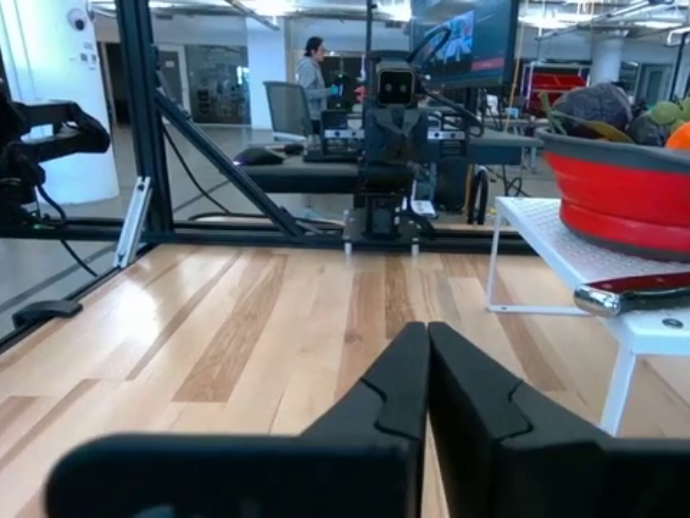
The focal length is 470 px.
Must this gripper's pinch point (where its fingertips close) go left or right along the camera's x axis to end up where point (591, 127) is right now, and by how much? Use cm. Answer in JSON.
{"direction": "right", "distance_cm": 16.8}

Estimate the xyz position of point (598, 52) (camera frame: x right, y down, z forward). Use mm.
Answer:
(2199, -1789, 3869)

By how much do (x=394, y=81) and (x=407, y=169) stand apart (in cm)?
16.4

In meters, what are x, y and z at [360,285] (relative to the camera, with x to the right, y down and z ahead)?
(0.022, 0.036, 0.628)

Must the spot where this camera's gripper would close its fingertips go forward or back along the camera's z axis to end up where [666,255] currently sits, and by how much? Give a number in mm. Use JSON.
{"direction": "forward", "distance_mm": 204}

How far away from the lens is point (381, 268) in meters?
0.687

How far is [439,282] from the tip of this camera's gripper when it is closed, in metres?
0.545

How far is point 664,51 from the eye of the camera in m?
3.803

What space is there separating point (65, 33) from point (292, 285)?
4337mm

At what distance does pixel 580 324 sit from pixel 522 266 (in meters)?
0.185

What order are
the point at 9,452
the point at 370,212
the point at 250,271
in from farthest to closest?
the point at 370,212
the point at 250,271
the point at 9,452

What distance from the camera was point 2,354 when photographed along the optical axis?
0.464 metres

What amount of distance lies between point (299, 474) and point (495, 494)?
0.115 feet

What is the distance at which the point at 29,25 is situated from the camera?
3839mm

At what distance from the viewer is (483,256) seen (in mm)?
740

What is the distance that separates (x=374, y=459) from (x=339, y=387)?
15.36 inches

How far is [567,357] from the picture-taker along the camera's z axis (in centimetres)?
45.7

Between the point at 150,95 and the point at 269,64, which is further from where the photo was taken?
the point at 269,64

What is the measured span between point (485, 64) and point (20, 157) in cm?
88.6

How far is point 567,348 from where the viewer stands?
472 millimetres

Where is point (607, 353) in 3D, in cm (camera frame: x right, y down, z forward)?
(27.3, 9.8, 46.3)

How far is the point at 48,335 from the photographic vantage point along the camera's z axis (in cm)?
49.7

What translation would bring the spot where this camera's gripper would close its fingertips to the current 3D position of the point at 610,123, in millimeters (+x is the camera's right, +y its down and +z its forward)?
(187, -125, 239)

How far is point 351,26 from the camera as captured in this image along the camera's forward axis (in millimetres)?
4177

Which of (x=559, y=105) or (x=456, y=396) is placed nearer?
(x=456, y=396)

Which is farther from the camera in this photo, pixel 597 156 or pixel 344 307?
pixel 344 307

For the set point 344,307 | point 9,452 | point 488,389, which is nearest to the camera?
point 488,389
